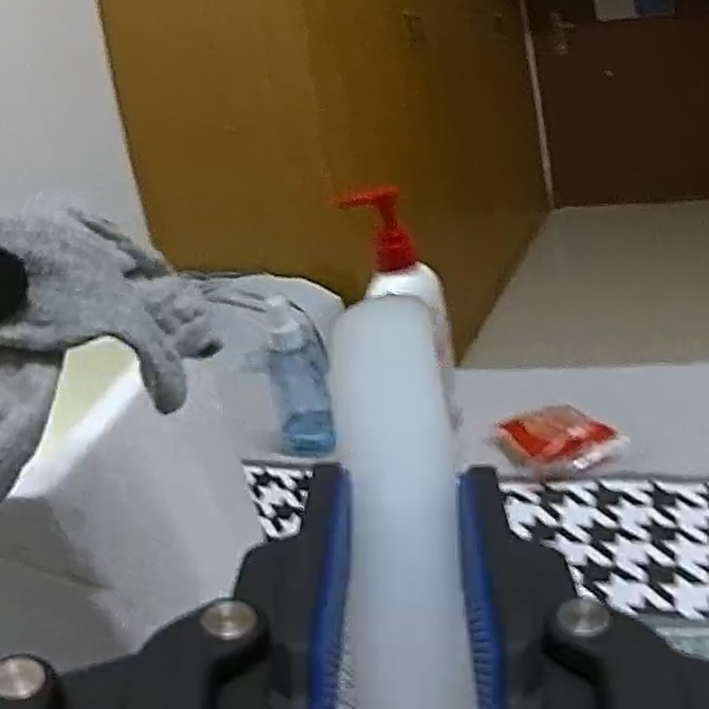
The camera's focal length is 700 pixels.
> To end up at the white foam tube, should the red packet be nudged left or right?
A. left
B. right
A.
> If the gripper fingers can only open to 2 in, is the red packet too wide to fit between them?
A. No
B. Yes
B.
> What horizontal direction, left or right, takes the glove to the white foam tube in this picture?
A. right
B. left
A.
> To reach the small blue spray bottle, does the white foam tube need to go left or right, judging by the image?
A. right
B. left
B.
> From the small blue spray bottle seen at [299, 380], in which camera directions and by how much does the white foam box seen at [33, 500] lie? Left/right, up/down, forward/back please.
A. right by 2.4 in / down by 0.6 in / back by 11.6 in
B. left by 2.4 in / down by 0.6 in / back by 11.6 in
B.
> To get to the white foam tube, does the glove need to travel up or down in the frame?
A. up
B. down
B.
